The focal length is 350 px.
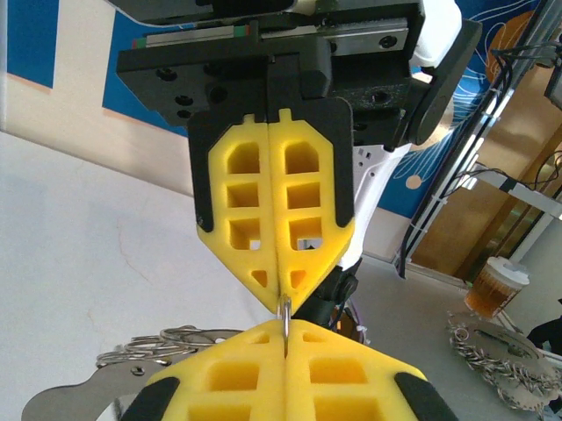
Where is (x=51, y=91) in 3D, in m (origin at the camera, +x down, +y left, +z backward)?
(-0.264, 0.513, -0.761)

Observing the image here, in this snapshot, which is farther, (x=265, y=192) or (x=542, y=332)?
(x=542, y=332)

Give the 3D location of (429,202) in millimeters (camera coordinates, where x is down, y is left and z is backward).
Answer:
(-18, -342, -794)

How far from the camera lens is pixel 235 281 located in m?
0.61

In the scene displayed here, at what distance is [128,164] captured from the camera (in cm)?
82.1

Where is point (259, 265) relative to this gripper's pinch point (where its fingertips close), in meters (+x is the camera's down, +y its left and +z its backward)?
(-0.018, 0.008, -0.015)

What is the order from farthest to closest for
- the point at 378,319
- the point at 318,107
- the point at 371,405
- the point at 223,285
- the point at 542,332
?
the point at 542,332, the point at 378,319, the point at 223,285, the point at 318,107, the point at 371,405

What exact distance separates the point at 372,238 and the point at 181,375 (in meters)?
0.84

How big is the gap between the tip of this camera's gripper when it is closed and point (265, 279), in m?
0.02

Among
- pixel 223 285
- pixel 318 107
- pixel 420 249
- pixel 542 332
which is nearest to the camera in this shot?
pixel 318 107

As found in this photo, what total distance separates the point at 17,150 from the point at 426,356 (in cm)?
91.5

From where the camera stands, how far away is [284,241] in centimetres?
10.7

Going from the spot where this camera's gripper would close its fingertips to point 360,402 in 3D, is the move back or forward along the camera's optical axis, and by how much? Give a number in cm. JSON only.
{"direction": "back", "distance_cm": 3.5}

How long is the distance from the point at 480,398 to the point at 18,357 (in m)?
0.66

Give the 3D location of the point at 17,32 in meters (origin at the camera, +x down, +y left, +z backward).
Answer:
(-0.371, 0.551, -0.714)

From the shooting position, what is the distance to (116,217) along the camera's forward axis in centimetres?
64.8

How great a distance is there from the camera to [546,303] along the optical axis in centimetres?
195.5

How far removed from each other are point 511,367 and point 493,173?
0.38 meters

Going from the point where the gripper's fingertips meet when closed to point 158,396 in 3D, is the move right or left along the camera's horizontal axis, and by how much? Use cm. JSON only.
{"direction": "left", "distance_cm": 2.3}

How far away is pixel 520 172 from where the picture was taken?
0.89 metres

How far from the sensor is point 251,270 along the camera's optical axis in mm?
109

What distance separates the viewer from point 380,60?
13.0 centimetres

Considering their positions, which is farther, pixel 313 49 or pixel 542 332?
pixel 542 332

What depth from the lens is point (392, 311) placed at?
695 mm

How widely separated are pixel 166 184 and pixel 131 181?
0.08 m

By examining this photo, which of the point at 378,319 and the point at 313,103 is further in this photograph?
the point at 378,319

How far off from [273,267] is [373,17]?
0.09m
